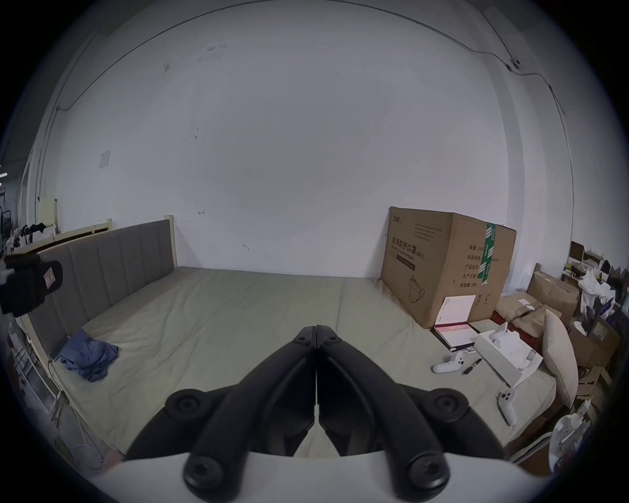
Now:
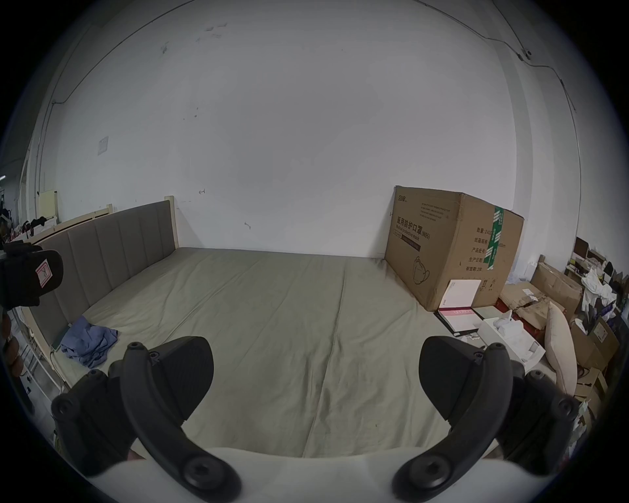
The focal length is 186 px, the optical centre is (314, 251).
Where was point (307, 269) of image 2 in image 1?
[305, 290]
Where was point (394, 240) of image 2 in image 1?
[390, 260]
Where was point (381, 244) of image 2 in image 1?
[377, 263]
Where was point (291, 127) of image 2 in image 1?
[289, 150]
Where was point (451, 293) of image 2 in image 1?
[447, 310]
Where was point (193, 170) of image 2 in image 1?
[192, 190]
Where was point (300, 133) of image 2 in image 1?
[298, 156]
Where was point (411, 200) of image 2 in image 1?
[405, 221]
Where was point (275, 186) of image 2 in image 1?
[273, 209]
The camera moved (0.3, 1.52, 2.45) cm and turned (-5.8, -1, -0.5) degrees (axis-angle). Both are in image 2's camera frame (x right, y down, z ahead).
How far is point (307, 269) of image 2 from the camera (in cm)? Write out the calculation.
In image 1: (305, 290)
Lens distortion: small
Corrected for the turn = (305, 290) rotated by (5.8, 1, 0.5) degrees = (308, 271)
Disparity in y = 271 - 269 = 2 px, too small to triangulate
Depth ≈ 97.3 cm
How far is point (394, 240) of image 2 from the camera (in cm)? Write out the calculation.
In image 1: (390, 260)
Lens distortion: small
Corrected for the turn = (390, 260) rotated by (5.8, 1, 0.5) degrees = (394, 242)
Disparity in y = 242 - 240 = 2 px, too small to triangulate
Depth ≈ 108.2 cm
